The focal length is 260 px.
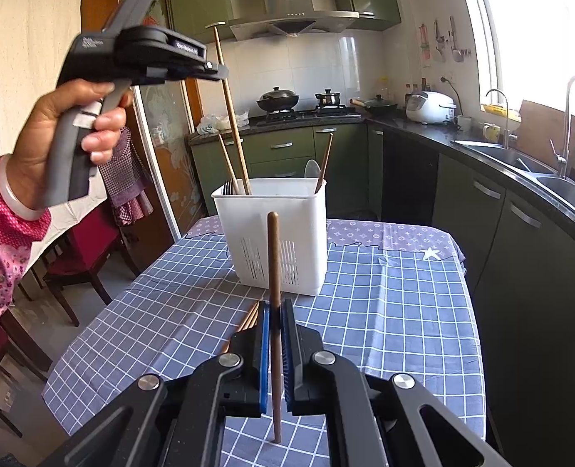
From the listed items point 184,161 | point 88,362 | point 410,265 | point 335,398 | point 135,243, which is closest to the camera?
point 335,398

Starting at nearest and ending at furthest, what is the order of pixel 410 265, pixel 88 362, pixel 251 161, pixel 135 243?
1. pixel 88 362
2. pixel 410 265
3. pixel 135 243
4. pixel 251 161

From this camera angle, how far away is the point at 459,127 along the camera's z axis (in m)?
1.212

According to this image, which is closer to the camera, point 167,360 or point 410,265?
point 167,360

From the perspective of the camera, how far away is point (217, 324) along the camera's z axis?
0.334m

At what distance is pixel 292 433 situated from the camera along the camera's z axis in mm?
196

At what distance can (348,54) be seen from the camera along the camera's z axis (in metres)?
1.835

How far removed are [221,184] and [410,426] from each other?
75.66 inches

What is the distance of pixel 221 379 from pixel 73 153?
185 mm

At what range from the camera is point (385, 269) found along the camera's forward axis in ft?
1.291

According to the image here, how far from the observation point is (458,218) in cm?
83.4

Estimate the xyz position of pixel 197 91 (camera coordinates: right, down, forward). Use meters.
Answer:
(-0.762, -1.265, 1.911)

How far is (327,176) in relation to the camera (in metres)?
1.871

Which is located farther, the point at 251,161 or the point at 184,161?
the point at 251,161

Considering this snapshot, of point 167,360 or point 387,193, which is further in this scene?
point 387,193

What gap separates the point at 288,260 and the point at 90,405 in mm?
349

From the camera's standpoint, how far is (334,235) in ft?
1.640

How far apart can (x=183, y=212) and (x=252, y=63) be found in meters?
1.425

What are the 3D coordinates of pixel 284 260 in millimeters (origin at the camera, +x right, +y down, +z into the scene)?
(-4, 35, 341)

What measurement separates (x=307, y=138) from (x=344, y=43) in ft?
3.605

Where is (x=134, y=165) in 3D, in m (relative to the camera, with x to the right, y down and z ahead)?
(-0.816, -0.382, 1.173)

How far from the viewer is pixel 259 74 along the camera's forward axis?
1898mm

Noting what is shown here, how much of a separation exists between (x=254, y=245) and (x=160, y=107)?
4.685ft
